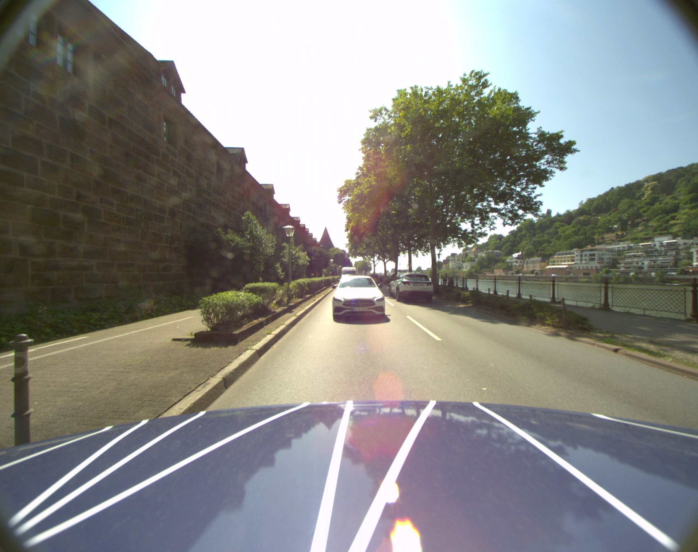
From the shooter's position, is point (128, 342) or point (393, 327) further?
point (393, 327)

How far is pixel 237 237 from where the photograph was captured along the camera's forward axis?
50.2ft

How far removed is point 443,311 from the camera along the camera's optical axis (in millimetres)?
11128

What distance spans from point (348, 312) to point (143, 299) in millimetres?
6770

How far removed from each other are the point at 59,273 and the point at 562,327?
13.7 m

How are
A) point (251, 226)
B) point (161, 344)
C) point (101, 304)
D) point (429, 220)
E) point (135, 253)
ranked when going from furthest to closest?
point (429, 220), point (251, 226), point (135, 253), point (101, 304), point (161, 344)

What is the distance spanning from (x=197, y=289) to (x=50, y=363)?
896 cm

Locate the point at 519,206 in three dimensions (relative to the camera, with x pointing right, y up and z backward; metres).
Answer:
(14.15, 6.01, -20.57)

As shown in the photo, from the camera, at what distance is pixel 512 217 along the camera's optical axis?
72.1 ft

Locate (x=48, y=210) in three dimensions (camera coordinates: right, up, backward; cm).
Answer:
(-770, 173, -626)

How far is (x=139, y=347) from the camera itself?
485 cm

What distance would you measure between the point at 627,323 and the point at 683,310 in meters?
1.38

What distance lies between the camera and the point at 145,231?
9.24 meters

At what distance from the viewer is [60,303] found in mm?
6507

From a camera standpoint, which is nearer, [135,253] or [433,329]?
[433,329]

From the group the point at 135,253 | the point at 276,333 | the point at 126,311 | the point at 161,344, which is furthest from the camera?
the point at 135,253

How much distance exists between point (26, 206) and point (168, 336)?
456 centimetres

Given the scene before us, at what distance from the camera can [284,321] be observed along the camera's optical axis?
7673 millimetres

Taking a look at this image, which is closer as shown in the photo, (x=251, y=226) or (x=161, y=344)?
(x=161, y=344)

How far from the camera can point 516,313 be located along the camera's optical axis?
863 cm

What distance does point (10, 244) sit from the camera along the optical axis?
18.2ft

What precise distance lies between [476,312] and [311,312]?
284 inches

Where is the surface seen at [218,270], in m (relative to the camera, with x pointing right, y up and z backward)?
(-6.59, 0.41, -12.27)
